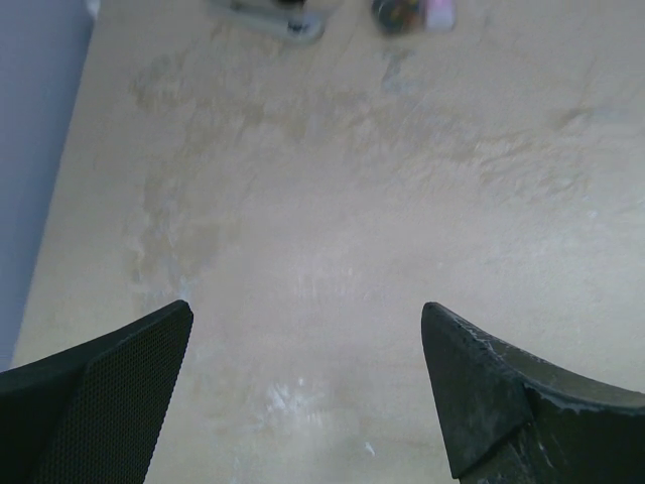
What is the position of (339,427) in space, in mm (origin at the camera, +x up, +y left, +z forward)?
(-113, -7, 244)

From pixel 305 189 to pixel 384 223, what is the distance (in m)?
0.073

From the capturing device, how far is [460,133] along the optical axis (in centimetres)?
30.6

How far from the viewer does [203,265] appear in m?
0.314

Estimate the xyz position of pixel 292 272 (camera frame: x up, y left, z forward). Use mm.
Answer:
(-20, 26, 293)

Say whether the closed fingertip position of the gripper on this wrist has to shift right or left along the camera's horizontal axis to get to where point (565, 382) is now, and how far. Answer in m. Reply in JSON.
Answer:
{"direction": "right", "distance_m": 0.056}

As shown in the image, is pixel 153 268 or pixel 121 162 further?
pixel 121 162

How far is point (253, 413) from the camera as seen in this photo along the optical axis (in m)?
0.259

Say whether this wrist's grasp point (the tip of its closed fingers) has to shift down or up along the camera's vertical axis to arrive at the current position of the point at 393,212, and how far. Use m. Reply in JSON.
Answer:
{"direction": "up", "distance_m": 0.050}

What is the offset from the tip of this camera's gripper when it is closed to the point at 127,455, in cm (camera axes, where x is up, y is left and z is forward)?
(-2.9, 4.3, -4.9)

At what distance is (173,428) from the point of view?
26.8 centimetres

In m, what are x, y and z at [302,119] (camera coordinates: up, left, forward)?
(0.113, 0.022, 0.350)

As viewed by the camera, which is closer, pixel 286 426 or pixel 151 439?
pixel 151 439

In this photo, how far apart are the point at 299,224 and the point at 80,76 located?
1.331 feet

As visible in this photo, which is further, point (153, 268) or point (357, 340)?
point (153, 268)

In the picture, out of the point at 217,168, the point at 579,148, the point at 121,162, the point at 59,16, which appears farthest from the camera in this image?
the point at 59,16

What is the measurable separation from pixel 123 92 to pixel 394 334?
0.391 m

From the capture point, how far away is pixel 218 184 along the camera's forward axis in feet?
1.128

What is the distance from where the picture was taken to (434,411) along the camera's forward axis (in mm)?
235

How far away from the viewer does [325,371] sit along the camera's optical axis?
0.851 ft

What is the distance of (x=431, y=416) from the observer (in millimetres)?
234

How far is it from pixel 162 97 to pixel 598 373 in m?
0.442

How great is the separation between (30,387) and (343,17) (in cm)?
41.7

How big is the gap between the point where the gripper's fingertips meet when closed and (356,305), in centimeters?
12.8

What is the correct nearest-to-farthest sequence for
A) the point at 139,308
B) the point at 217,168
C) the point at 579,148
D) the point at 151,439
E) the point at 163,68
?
the point at 151,439
the point at 579,148
the point at 139,308
the point at 217,168
the point at 163,68

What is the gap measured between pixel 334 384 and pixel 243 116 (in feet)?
0.838

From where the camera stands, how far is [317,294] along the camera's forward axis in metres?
0.282
